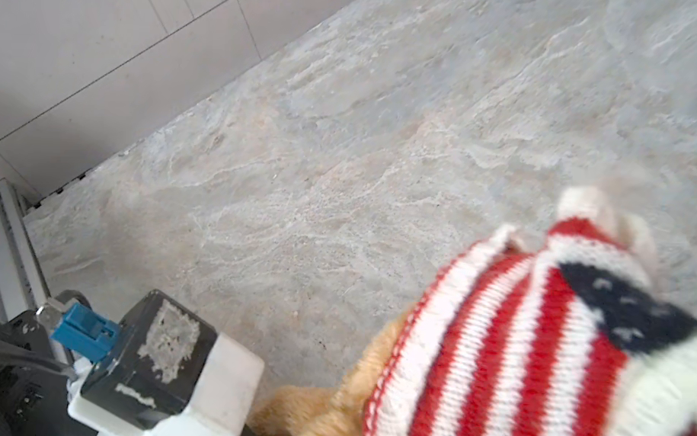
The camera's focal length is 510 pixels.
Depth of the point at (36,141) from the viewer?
Roughly 633 millimeters.
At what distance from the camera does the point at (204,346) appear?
Around 173 millimeters.
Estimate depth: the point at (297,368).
It's roughly 411 millimeters from the lens.
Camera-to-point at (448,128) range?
It's about 531 millimeters away.
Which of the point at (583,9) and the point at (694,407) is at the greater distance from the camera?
The point at (583,9) is deeper.
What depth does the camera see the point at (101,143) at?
Close to 676 millimeters.
